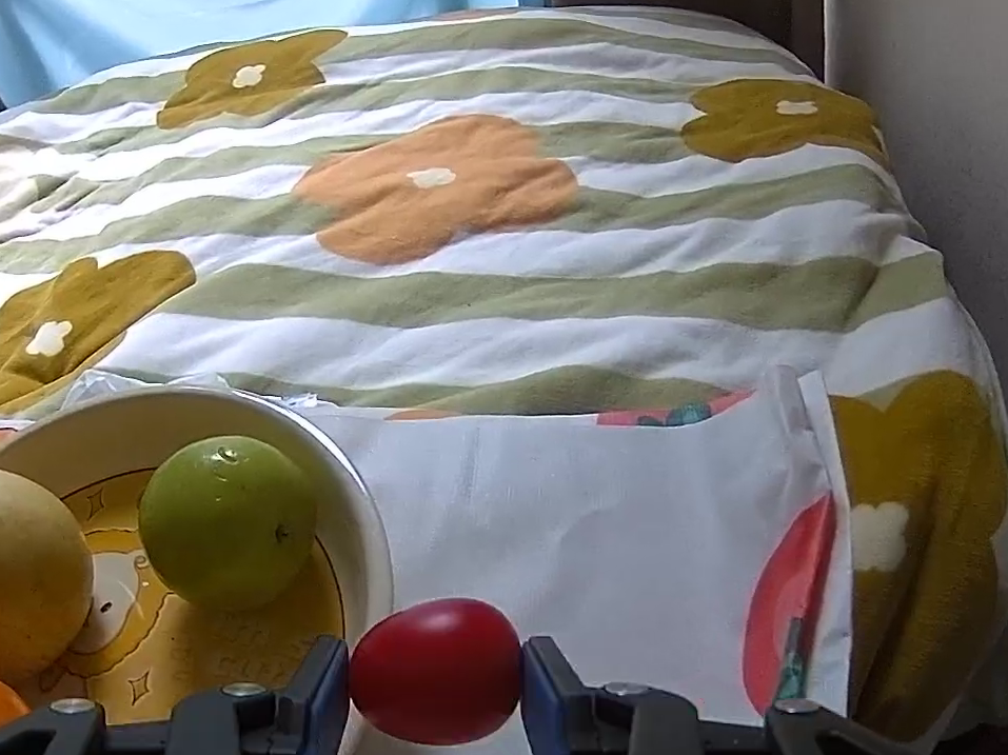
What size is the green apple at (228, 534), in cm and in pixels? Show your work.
Physical span ~ 5.3 cm
Edge pixels: (228, 436), (228, 611)
Span in pixels = 611 - 436 = 175 px
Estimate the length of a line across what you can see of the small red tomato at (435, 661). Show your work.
Physical span ~ 2.5 cm
Edge pixels: (435, 600), (435, 744)
Span in pixels = 744 - 600 = 144 px
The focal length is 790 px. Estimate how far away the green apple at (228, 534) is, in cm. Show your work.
Distance from the camera = focal length * physical span / span in pixels = 790 * 5.3 / 175 = 23.9 cm
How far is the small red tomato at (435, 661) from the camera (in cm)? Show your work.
Distance from the camera = focal length * physical span / span in pixels = 790 * 2.5 / 144 = 13.7 cm
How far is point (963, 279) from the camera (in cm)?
76.8
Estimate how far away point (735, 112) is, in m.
0.77
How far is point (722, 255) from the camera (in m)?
0.60
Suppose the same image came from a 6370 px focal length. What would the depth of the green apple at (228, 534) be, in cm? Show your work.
Distance from the camera = focal length * physical span / span in pixels = 6370 * 5.3 / 175 = 192.9 cm
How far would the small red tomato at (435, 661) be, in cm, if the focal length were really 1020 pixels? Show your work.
Distance from the camera = focal length * physical span / span in pixels = 1020 * 2.5 / 144 = 17.7 cm
